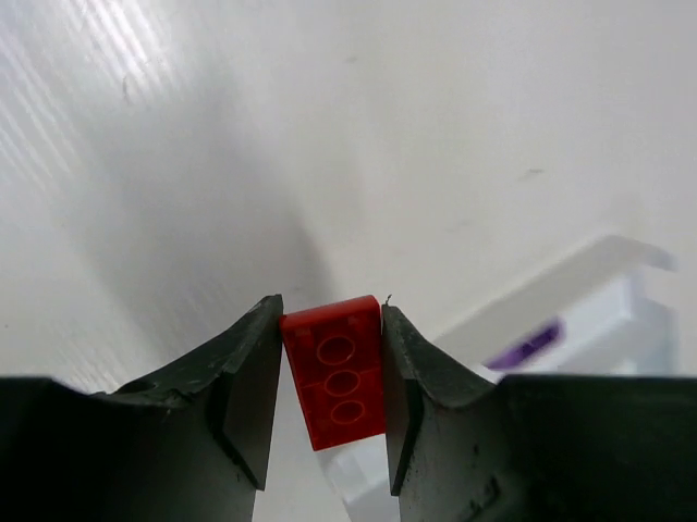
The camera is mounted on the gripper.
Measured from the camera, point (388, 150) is 21.6cm away.
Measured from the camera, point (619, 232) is 29.8cm away.
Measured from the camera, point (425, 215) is 23.6cm away.
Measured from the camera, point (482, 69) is 22.1cm away.
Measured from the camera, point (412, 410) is 7.0cm away.
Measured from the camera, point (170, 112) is 17.5cm away.
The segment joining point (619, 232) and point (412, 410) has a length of 29.3cm.
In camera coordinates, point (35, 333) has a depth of 18.2cm.
